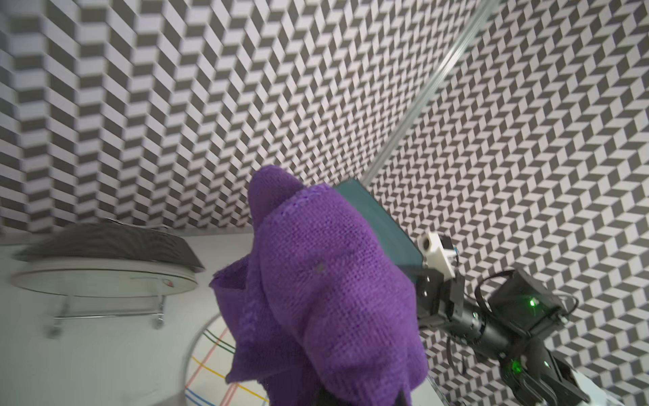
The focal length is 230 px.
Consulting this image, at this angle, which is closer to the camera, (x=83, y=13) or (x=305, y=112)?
(x=83, y=13)

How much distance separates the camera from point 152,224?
52.1 centimetres

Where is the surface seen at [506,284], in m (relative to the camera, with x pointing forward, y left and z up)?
(0.284, -0.219, -0.089)

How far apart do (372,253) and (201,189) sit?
557 mm

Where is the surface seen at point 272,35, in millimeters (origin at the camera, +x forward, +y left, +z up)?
(396, 105, 282)

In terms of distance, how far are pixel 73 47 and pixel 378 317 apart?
46.0 centimetres

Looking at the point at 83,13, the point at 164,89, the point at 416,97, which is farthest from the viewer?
the point at 416,97

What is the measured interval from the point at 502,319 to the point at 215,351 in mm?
478

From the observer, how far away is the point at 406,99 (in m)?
0.731

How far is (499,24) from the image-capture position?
0.594 meters

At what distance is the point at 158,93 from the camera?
1.197 ft

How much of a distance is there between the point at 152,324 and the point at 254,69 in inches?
18.56

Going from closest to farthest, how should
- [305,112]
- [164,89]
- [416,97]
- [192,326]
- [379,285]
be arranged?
[379,285] → [164,89] → [192,326] → [305,112] → [416,97]

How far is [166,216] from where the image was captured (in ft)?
1.731

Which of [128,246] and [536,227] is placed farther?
[536,227]

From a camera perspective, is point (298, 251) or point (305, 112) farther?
point (305, 112)

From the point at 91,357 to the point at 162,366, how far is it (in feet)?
0.311

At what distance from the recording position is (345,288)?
73 mm

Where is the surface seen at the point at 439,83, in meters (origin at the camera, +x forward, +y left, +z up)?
(0.701, -0.331, 0.360)

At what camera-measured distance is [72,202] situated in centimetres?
40.2

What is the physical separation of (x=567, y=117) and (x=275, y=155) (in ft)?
2.291

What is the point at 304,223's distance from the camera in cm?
8.1

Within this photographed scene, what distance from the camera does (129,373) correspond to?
13.78 inches
